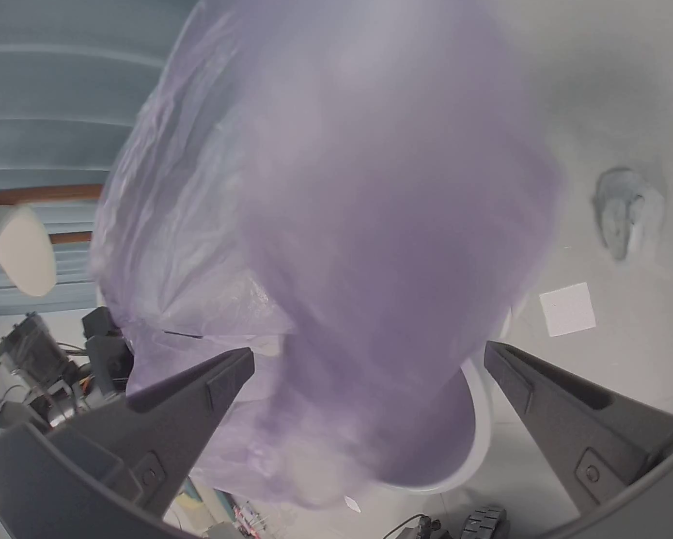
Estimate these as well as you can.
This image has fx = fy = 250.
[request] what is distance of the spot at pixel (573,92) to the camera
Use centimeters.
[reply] 18.5 centimeters
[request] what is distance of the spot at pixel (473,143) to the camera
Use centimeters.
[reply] 30.6 centimeters
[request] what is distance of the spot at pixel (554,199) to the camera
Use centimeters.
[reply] 24.2 centimeters
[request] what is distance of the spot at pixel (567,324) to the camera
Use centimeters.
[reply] 25.2 centimeters
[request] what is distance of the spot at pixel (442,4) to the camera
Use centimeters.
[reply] 27.3 centimeters
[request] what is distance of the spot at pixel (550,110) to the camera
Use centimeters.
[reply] 21.6 centimeters
